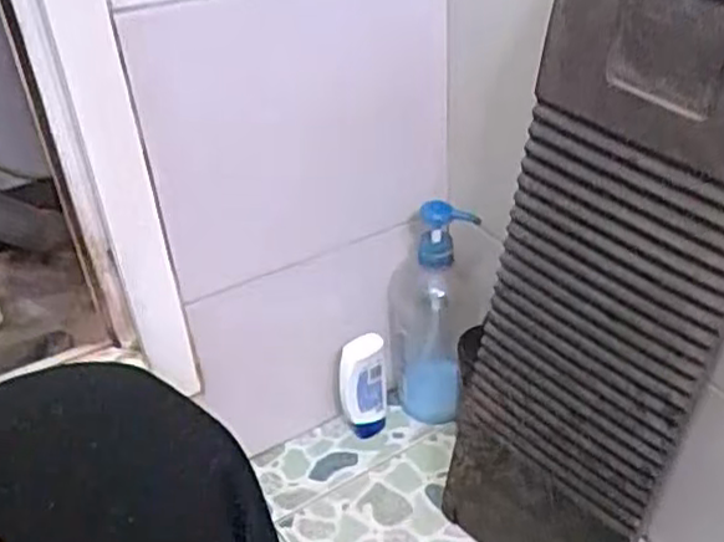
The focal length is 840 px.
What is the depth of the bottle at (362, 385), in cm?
88.2
